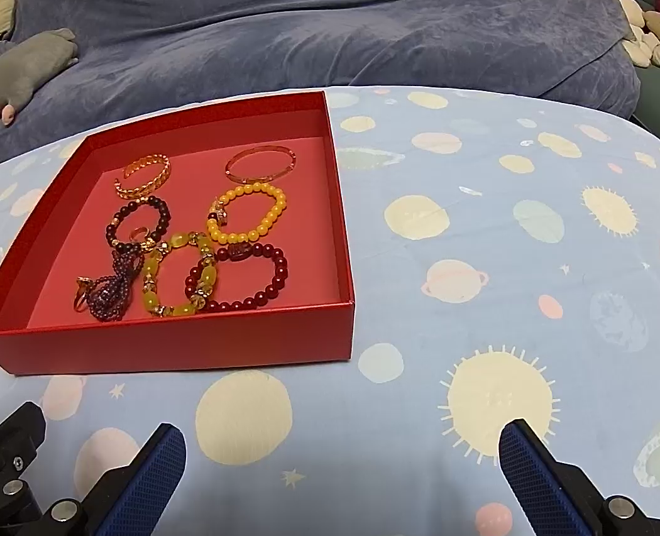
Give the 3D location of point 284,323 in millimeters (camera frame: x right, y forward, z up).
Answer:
(-20, 173, -25)

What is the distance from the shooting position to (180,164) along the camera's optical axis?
1.134 ft

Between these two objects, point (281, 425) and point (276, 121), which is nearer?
point (281, 425)

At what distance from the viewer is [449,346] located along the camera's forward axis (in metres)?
0.208

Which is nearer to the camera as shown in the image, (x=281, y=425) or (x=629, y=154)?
(x=281, y=425)

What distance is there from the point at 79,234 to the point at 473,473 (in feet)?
1.129

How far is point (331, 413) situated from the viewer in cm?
18.6

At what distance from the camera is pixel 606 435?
16.3cm

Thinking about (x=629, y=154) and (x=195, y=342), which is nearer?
(x=195, y=342)

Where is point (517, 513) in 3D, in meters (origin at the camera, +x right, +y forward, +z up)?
(0.090, 0.143, -0.114)

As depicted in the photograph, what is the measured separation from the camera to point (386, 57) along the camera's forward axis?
2.595 feet

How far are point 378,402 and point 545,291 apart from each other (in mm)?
137

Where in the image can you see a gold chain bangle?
[144, 175]

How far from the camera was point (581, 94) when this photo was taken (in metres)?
0.811

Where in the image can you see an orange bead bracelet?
(250, 213)

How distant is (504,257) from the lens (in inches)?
9.88

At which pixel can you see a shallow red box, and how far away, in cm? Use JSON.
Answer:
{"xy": [165, 340], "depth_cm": 17.6}

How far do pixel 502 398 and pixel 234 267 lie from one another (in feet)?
0.597

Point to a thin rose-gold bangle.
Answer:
[261,163]

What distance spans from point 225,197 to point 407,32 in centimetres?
79.1

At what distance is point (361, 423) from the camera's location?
18.2cm

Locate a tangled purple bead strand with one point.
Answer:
(112, 287)

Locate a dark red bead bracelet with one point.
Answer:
[244, 278]
